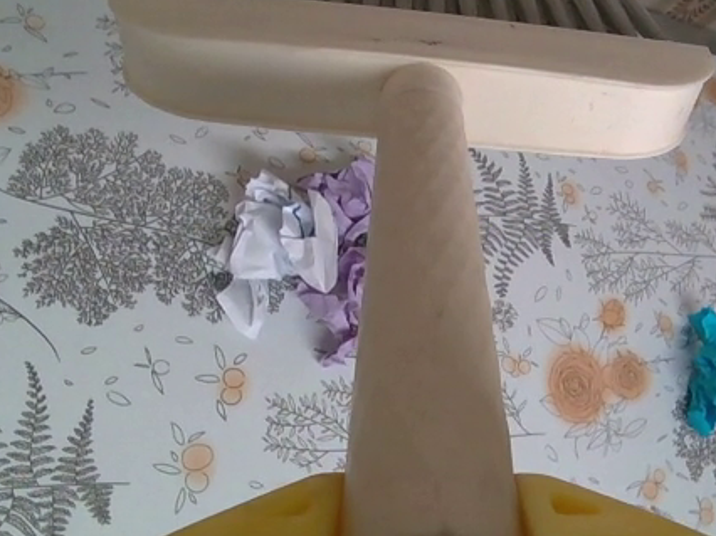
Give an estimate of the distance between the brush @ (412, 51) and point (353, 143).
0.207 meters.
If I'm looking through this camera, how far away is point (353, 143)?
0.359 meters.
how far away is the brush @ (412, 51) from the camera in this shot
0.153 meters.
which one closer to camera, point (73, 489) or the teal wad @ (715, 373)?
Point (73, 489).
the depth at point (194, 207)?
0.317 meters.
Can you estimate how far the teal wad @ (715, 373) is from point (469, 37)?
0.321 meters.
